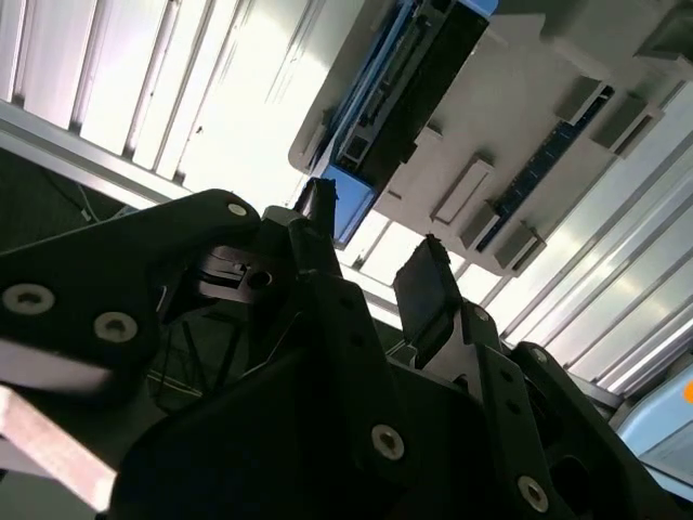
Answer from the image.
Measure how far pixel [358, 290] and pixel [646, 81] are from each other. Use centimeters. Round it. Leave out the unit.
31
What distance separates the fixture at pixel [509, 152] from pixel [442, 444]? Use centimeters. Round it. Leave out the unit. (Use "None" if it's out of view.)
28
